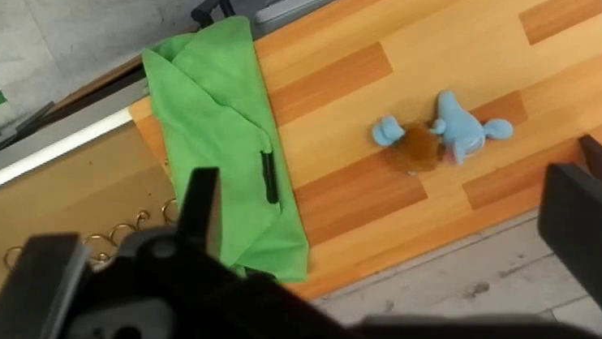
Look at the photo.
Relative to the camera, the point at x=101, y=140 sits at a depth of 62.0 cm.
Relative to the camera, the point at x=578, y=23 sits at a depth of 47.4 cm.
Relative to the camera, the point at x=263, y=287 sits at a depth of 9.6 cm.
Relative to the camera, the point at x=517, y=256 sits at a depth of 50.0 cm.
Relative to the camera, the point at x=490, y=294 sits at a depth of 47.7 cm.
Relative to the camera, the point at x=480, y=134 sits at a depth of 49.2 cm.
